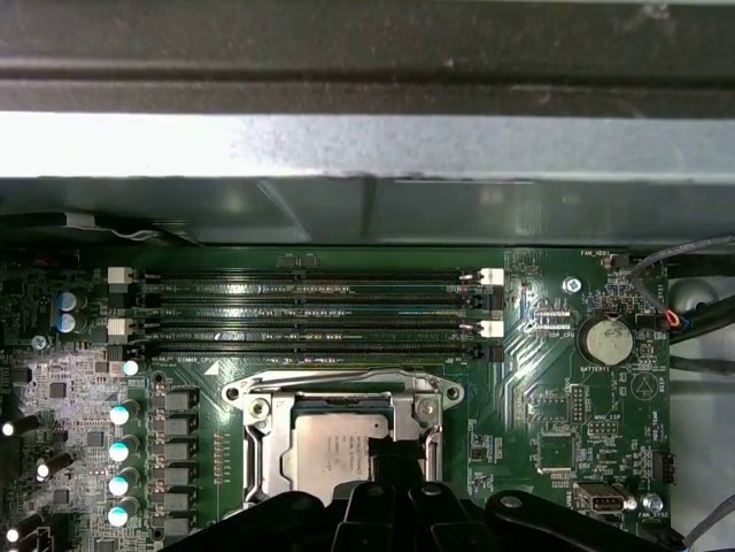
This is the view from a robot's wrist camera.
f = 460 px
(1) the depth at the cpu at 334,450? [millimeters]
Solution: 186 millimeters, roughly.
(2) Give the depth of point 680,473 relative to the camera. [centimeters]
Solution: Point 680,473 sits about 21.1 centimeters away.
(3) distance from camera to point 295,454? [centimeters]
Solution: About 18.7 centimeters from the camera.
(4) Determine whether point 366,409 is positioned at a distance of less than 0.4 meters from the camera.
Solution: yes
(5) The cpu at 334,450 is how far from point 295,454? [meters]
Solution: Around 0.016 meters.
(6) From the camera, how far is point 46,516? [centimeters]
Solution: About 19.0 centimeters.
